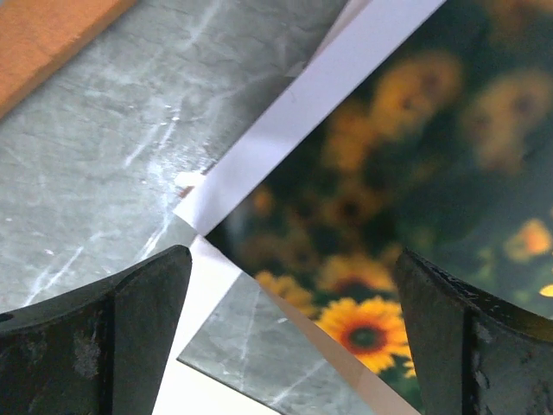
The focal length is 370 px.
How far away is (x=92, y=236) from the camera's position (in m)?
0.178

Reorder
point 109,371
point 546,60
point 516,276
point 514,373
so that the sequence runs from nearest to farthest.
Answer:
point 514,373 < point 109,371 < point 546,60 < point 516,276

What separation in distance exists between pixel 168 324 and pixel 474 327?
97mm

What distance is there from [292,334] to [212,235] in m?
0.067

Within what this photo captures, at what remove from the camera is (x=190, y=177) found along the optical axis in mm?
159

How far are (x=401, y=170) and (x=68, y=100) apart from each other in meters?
0.134

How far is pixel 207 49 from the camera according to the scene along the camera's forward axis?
13.8 centimetres

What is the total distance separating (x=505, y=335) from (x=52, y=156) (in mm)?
174

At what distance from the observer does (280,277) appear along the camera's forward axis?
167 mm

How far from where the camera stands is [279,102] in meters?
0.141

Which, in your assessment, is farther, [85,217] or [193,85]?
[85,217]

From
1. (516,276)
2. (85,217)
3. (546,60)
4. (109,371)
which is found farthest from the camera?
(85,217)

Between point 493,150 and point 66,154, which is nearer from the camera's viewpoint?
point 493,150

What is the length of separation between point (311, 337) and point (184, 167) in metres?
0.102

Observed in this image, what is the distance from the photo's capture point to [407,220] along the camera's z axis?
15.0 cm

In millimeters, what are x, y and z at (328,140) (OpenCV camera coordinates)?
(20, -25, 141)

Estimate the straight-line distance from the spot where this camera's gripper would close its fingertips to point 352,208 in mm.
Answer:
31

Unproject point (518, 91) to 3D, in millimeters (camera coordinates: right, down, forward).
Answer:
(86, -41, 125)

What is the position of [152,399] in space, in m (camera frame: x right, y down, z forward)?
(-0.038, 0.060, 0.119)

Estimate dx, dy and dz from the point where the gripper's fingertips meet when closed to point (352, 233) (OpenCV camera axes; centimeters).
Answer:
(2.6, -0.7, 0.6)

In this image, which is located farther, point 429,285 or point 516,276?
point 516,276

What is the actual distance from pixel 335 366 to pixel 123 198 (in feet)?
0.430

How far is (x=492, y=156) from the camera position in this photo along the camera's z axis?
135 millimetres

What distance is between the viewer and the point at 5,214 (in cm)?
17.9

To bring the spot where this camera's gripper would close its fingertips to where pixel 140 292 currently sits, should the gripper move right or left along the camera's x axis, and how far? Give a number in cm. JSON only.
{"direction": "left", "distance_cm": 4.4}

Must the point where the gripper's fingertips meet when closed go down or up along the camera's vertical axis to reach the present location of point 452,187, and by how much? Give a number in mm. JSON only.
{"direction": "up", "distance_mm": 26}

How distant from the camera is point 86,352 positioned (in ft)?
0.275
